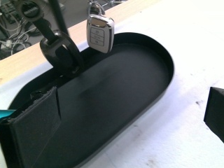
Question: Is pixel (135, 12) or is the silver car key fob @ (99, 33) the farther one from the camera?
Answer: pixel (135, 12)

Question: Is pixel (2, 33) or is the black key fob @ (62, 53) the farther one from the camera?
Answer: pixel (2, 33)

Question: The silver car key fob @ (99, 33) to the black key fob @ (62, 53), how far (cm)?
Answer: 6.4

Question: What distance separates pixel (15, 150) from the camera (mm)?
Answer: 56

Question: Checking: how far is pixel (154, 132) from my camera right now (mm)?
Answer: 233

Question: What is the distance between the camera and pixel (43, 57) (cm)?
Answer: 34.3

